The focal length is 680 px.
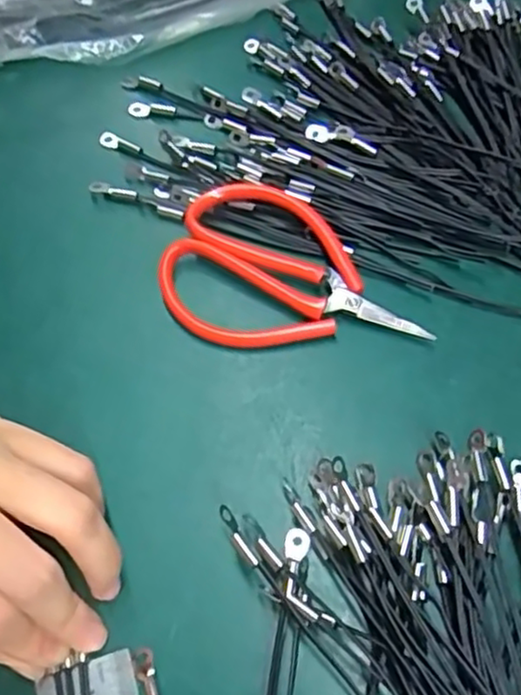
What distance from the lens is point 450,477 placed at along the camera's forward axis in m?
0.241

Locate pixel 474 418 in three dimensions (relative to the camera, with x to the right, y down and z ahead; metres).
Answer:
(0.084, 0.029, 0.262)

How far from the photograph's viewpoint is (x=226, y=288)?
297 mm

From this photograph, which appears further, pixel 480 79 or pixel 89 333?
pixel 480 79

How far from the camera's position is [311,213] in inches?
11.69

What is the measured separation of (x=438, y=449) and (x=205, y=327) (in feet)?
0.349

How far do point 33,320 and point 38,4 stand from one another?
0.561 ft

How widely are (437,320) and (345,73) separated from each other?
5.79 inches

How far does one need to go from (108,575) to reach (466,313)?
0.174 meters

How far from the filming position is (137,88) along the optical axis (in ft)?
1.152

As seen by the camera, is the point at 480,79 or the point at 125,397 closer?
the point at 125,397

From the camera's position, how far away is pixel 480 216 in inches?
11.81

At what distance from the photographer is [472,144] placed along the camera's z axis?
1.032ft

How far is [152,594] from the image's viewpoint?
244 millimetres

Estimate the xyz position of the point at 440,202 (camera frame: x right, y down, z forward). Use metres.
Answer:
(0.082, -0.064, 0.306)

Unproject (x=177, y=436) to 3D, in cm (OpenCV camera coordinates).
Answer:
(-3.3, 3.6, 27.0)

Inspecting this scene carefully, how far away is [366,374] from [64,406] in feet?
0.407

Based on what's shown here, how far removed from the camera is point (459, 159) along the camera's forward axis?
0.309 meters

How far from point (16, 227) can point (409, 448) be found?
0.208 meters

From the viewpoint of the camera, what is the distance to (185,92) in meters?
0.350
